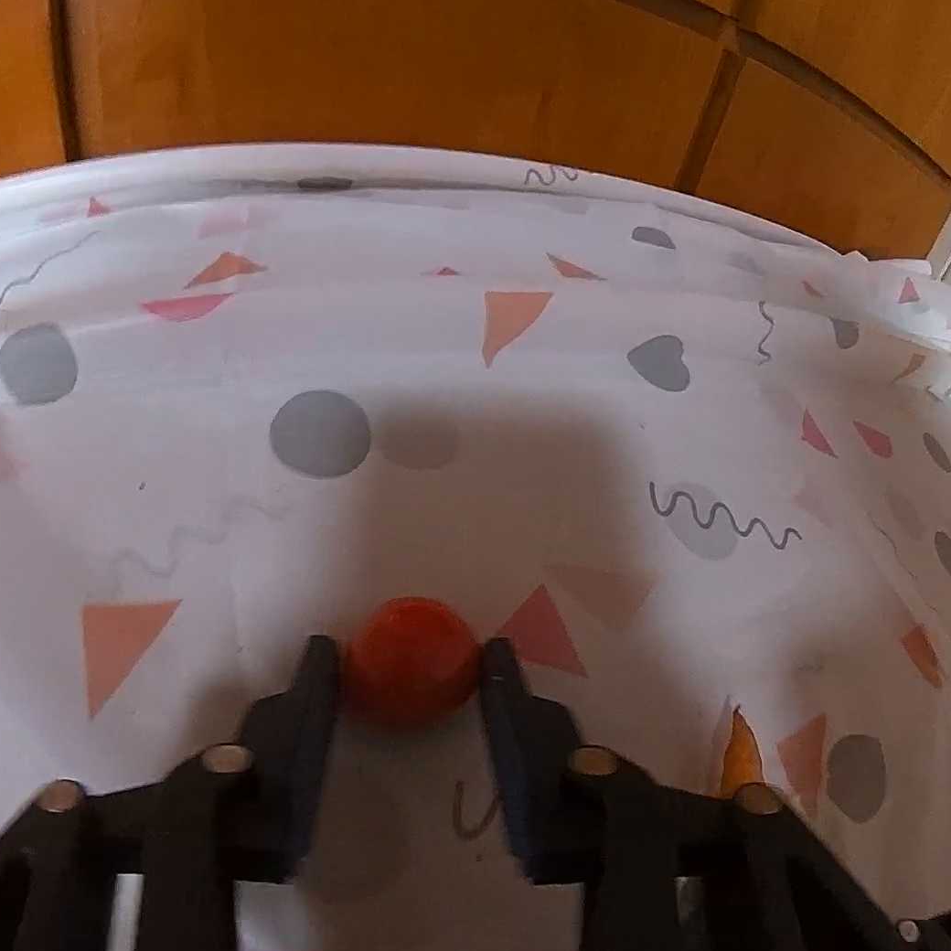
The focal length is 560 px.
teleop here, will the red tomato seen at (408, 673) fit between the pads at 2 in open? Answer yes or no.
Answer:
yes
How far into the scene is the red tomato seen at (408, 673), counting from the camera in inches?
Answer:
4.1
